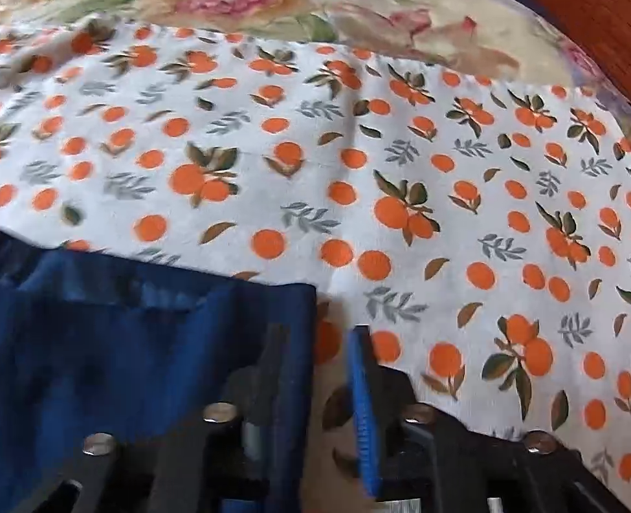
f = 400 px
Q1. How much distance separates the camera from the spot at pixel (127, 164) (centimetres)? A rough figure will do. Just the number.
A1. 27

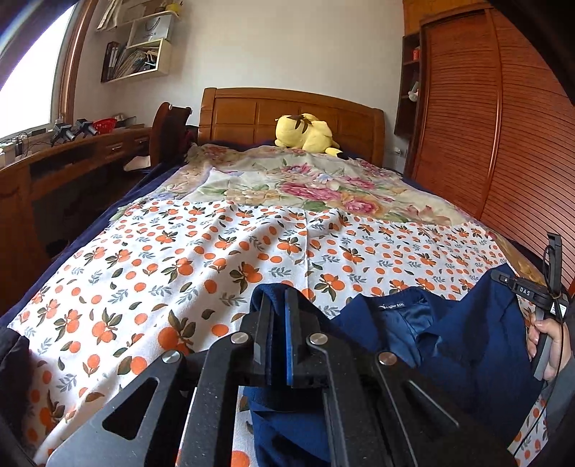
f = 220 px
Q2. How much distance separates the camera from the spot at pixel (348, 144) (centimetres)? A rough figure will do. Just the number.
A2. 153

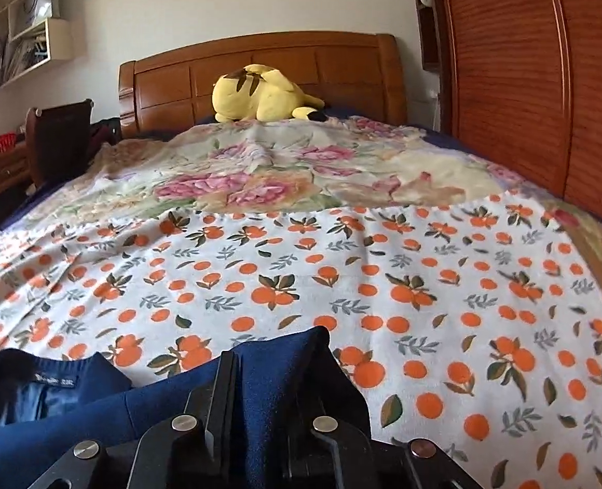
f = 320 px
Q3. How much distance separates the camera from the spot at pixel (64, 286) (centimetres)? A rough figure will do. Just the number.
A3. 31

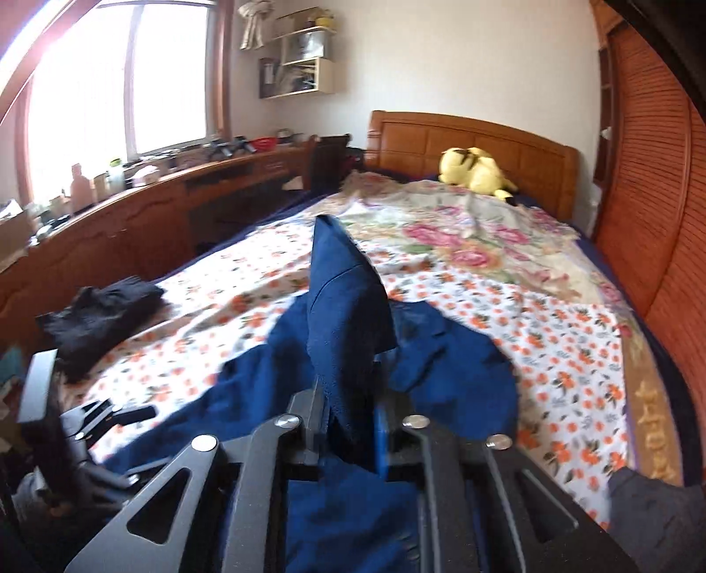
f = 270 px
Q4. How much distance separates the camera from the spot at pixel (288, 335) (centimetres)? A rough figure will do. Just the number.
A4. 47

